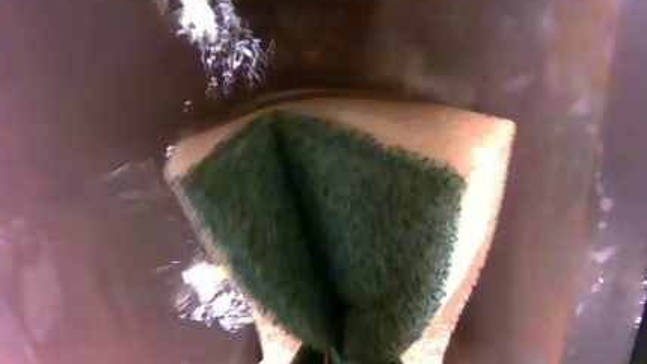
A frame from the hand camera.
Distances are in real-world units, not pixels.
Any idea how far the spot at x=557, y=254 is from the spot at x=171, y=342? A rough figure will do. Straight line: 4 in.
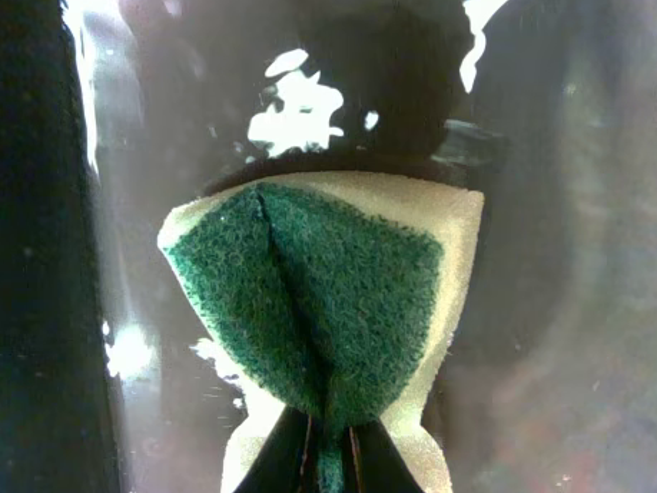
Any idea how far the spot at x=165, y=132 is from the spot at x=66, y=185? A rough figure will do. Straight line: 1 in.
